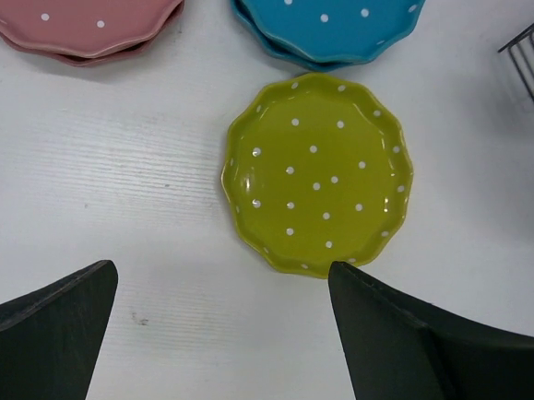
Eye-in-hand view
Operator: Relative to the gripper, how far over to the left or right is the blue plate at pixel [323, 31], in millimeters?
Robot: right: 84 mm
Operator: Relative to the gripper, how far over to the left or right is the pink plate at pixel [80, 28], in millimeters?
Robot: left: 121 mm
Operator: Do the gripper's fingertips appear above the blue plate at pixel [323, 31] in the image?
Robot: no
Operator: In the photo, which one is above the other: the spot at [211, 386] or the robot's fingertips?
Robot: the robot's fingertips
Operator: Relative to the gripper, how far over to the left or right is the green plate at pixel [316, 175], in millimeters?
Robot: right: 84 mm
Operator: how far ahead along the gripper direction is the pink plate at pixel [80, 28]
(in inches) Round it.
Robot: 9 in
